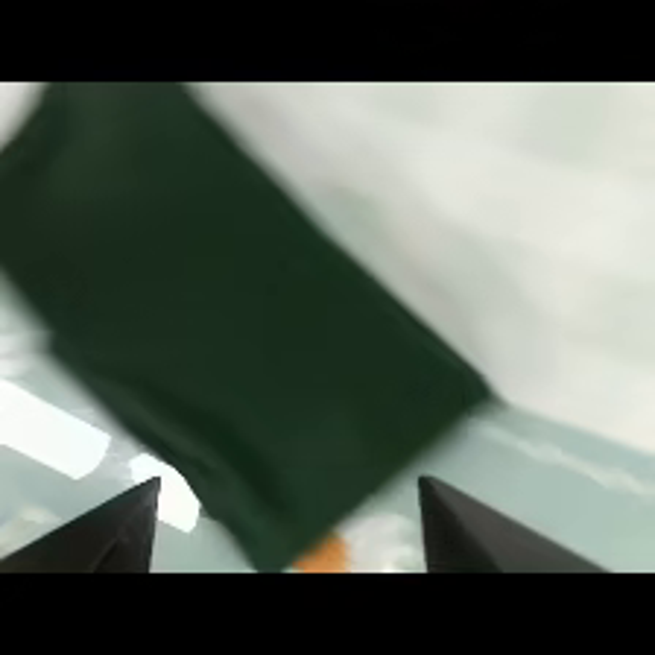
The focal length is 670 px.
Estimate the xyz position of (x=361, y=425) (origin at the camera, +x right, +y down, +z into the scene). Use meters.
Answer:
(0.044, 0.035, 0.383)

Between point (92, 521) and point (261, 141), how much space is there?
0.270 m

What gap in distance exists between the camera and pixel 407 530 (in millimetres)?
395

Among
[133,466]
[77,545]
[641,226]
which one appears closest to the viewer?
[77,545]

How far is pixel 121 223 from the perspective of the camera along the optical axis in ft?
1.337

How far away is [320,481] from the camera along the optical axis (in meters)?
0.402

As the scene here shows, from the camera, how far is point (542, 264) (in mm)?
330

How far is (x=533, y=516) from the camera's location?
0.362 meters

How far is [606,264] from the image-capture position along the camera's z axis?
1.045 feet

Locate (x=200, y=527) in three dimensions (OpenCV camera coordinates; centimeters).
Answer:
(-5.8, 11.2, 45.9)

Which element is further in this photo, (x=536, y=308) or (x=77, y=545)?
(x=536, y=308)

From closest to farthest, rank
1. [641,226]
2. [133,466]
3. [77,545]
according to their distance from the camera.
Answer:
[77,545] < [641,226] < [133,466]

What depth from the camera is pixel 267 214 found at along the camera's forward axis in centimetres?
37.6

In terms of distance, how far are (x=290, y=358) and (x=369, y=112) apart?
0.140 meters

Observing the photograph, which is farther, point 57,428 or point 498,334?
point 57,428

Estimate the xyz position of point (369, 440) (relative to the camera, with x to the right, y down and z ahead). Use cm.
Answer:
(4.9, 4.4, 38.3)

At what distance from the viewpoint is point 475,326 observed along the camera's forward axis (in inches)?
13.83

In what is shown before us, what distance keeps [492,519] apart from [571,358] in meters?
0.202

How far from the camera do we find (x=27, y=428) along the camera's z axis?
50.6 centimetres

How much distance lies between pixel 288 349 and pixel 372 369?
0.168 feet

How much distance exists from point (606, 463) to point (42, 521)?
0.406 meters

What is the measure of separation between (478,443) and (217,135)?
22.2 centimetres
